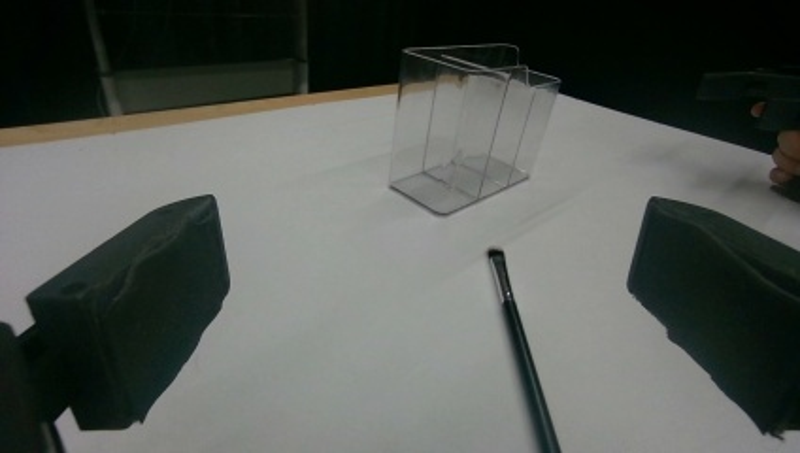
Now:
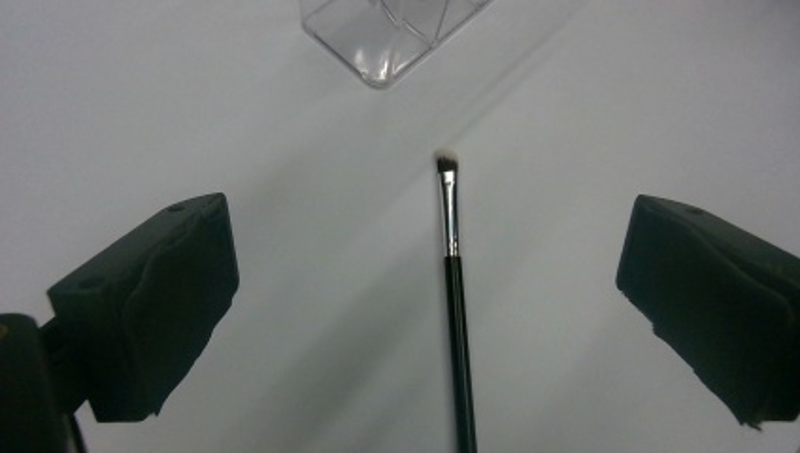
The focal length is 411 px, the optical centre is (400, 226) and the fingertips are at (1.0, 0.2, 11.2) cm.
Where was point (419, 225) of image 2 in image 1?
[475, 290]
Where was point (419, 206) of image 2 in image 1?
[474, 280]
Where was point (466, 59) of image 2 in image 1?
[502, 209]
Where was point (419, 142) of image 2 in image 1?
[473, 245]
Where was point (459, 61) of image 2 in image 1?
[497, 209]
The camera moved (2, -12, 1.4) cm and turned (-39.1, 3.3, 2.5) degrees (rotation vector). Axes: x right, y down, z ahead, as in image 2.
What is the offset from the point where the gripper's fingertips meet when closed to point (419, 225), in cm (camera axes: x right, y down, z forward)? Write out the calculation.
In image 1: (475, 290)
Lens distortion: small
Corrected for the turn = (475, 290) rotated by (39.1, -3.3, -2.5) degrees = (455, -16)
Disparity in y = -16 - 225 = -241 px
Pixels from centre = -16 - 226 = -242 px
Depth = (focal length · move down - pixels from centre · move ahead) / disparity = (411 · (-12) - (-242) · 1.4) / (-241) = (-4932 - (-338.8)) / (-241) = -4593.2 / (-241) = 19.1 cm
Right of the camera = (x - centre x) · depth / focal length = (419 - 400) · 19.1 / 411 = 0.9 cm
Down from the camera = (y - centre y) · depth / focal length = (225 - 226) · 19.1 / 411 = 0.0 cm
Offset = (right, down, depth) - fingertips = (0.9, 0.0, 19.1) - (1.0, 0.2, 11.2) = (-0.1, -0.2, 7.9) cm
Would closing now pinch that exact spot? no
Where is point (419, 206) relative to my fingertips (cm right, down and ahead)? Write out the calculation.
In image 1: (474, 280)
Lens distortion: small
Corrected for the turn = (474, 280) rotated by (39.1, -3.3, -2.5) degrees = (455, -30)
Disparity in y = -30 - 206 = -236 px
Pixels from centre = -30 - 226 = -256 px
Depth = (focal length · move down - pixels from centre · move ahead) / disparity = (411 · (-12) - (-256) · 1.4) / (-236) = (-4932 - (-358.4)) / (-236) = -4573.6 / (-236) = 19.4 cm
Right of the camera = (x - centre x) · depth / focal length = (419 - 400) · 19.4 / 411 = 0.9 cm
Down from the camera = (y - centre y) · depth / focal length = (206 - 226) · 19.4 / 411 = -0.9 cm
Offset = (right, down, depth) - fingertips = (0.9, -0.9, 19.4) - (1.0, 0.2, 11.2) = (-0.1, -1.1, 8.2) cm
Would closing now pinch that exact spot? no
